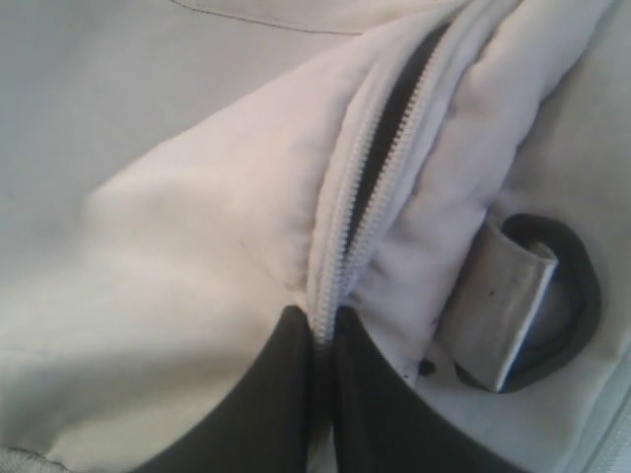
Let me check the distance from the spot at pixel column 350, row 392 to the zipper at column 322, row 309. Use inches. No need to be exact. Tell me briefly.
It's about 1 inch.
Tell me the distance from the viewpoint to the zipper at column 322, row 309. Use inches. No need to be exact. Tell me briefly.
Its depth is about 4 inches.
How far is the spot at pixel column 398, row 401 from where the picture was taken? Use inches. No need to be exact. Tell me briefly.
Around 3 inches.
Estimate how far the spot at pixel column 266, row 453 lies from the spot at pixel column 398, row 401 in the physical scene. Use inches. No need to be exact. Tell me briefly.
1 inch or so.
How far away from the viewer does the spot at pixel column 350, row 392 sit? Use inches. No need to be exact. Tell me briefly.
About 3 inches.
What's the distance from my viewpoint to the spot at pixel column 273, row 364? Use inches. No need to be exact. Tell me briefly.
3 inches from the camera.
Report the depth value at the spot at pixel column 313, row 327. Use inches. No need to be exact. Tell me briefly.
Roughly 4 inches from the viewpoint.
